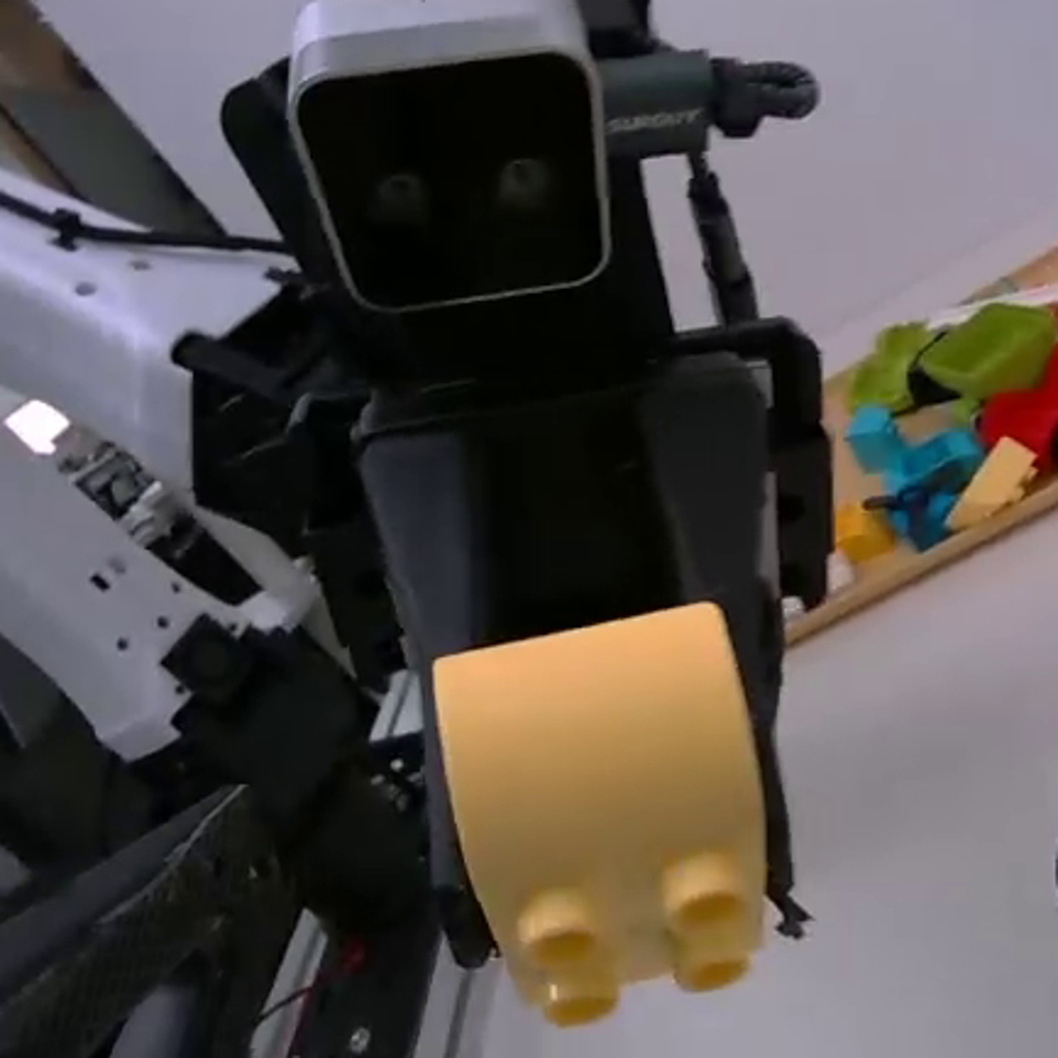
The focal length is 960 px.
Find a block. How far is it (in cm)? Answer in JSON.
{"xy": [604, 790], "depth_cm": 10.1}
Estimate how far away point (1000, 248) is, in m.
0.795
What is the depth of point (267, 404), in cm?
26.2
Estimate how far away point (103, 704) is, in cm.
39.6
